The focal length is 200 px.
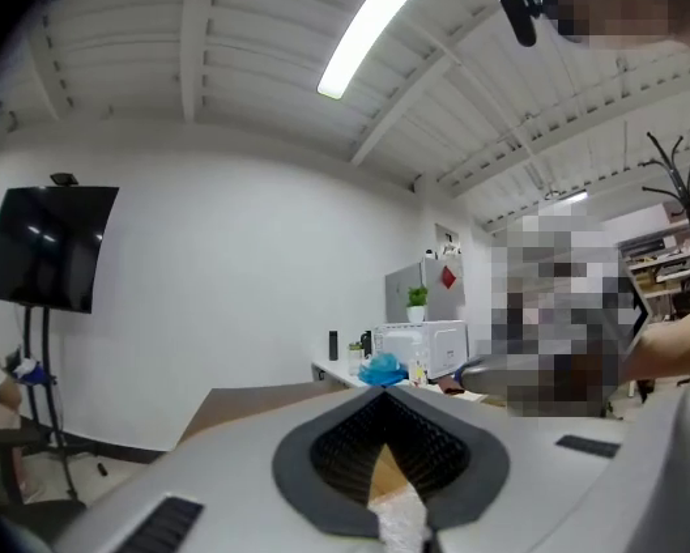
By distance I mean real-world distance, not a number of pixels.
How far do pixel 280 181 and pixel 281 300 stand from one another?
0.98m

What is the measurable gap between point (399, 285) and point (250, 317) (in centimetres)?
117.0

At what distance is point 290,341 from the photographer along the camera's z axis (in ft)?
4.43

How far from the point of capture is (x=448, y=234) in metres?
2.18

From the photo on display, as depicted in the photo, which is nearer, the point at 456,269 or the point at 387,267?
the point at 456,269

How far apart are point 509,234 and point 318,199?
3527 mm

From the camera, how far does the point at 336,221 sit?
67.78 inches

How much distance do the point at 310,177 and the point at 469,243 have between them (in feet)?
7.16

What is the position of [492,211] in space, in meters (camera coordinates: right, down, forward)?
(2.451, -1.164, 2.722)

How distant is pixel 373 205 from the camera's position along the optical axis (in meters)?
1.95

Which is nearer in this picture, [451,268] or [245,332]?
[245,332]

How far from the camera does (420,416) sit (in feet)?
0.22

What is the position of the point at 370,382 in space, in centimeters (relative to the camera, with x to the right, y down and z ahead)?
(9.6, 43.7, 74.2)

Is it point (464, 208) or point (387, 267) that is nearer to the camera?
point (387, 267)

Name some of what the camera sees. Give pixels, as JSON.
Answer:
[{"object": "plastic bag", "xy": [400, 527]}]

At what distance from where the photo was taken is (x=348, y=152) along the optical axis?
6.451 feet

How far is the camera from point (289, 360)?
4.315ft

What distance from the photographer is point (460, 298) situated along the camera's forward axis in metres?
1.50
